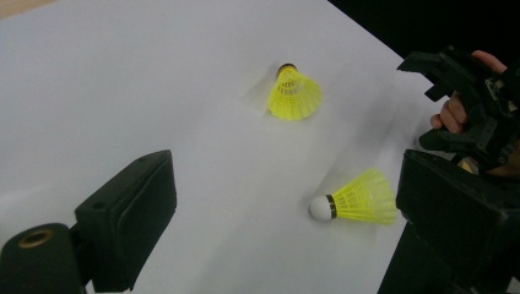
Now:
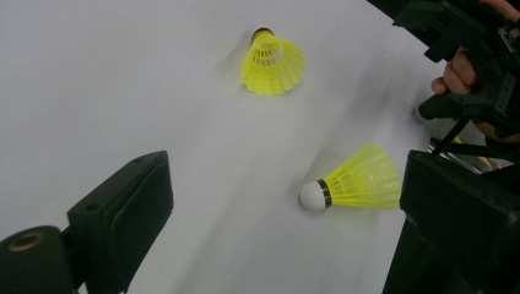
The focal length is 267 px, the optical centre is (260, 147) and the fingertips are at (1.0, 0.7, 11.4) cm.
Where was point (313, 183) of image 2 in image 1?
[322, 197]
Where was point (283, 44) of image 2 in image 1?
[305, 79]
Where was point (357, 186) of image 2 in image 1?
[359, 203]
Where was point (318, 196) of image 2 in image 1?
[325, 209]
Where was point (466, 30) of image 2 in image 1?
[459, 77]
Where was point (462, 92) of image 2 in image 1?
[455, 129]
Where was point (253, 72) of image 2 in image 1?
[277, 100]
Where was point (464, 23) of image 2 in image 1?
[455, 74]
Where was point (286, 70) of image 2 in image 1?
[305, 100]
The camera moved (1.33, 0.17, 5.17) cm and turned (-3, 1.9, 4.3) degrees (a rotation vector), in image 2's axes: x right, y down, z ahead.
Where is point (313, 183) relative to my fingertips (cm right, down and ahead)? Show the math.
Same point in image 1: (322, 197)
Lens distortion: small
Without the rotation = (322, 197) rotated by (3, -1.9, -4.3) degrees = (315, 178)
Disparity in y = 178 - 183 = -5 px, too small to triangulate
Depth: about 24.2 cm
Right of the camera = (x - centre x) * depth / focal length = (313 - 260) * 24.2 / 267 = 4.8 cm
Down from the camera = (y - centre y) * depth / focal length = (183 - 147) * 24.2 / 267 = 3.3 cm
From the fingertips = (right, down, depth) - fingertips = (4.8, 3.3, 24.2) - (1.0, 0.7, 11.4) = (3.8, 2.6, 12.8) cm
Between the fingers? no
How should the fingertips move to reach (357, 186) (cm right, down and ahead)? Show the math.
Same point in image 1: (359, 203)
Lens distortion: small
Without the rotation = (359, 203) rotated by (3, -1.9, -4.3) degrees = (352, 181)
Disparity in x = 352 - 357 = -5 px, too small to triangulate
Depth: about 23.3 cm
Right of the camera = (x - centre x) * depth / focal length = (357 - 260) * 23.3 / 267 = 8.5 cm
Down from the camera = (y - centre y) * depth / focal length = (186 - 147) * 23.3 / 267 = 3.4 cm
From the fingertips = (right, down, depth) - fingertips = (8.5, 3.4, 23.3) - (1.0, 0.7, 11.4) = (7.5, 2.7, 11.9) cm
Between the fingers? no
